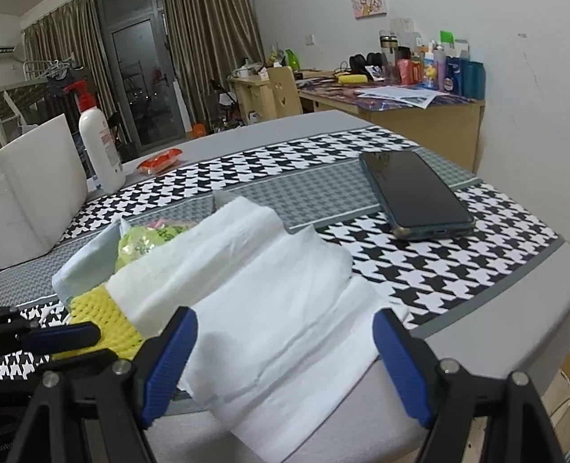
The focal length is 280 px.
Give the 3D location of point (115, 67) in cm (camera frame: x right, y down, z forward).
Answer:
(-232.0, -227.1, 272.9)

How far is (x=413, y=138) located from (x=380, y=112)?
16.2 cm

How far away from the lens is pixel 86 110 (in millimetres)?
312

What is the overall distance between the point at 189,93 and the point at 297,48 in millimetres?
1741

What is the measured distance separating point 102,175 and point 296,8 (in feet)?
7.723

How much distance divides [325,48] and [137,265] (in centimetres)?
210.4

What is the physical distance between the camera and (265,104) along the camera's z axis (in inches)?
66.47

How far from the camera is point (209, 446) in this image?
0.101 m

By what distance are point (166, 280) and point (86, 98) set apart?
378 millimetres

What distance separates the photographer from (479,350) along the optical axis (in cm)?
11.7

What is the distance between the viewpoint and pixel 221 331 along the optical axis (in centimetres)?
12.8

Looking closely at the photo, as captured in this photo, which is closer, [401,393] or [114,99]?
[401,393]

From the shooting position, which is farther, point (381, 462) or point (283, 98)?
point (283, 98)

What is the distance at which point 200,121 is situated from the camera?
3.412 metres

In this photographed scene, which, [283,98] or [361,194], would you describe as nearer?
[361,194]

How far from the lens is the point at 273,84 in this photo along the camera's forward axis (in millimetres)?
1181

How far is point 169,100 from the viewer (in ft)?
10.856

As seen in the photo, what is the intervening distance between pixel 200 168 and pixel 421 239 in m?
0.321

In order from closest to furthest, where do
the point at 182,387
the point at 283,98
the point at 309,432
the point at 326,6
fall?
1. the point at 309,432
2. the point at 182,387
3. the point at 283,98
4. the point at 326,6

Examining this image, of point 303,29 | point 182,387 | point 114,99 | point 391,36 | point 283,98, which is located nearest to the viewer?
point 182,387

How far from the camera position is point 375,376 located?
122 mm

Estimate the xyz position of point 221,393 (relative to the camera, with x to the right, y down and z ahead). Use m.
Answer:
(-0.028, 0.072, 0.105)

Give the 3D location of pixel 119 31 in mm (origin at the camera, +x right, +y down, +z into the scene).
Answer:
(-2274, -2778, 2482)
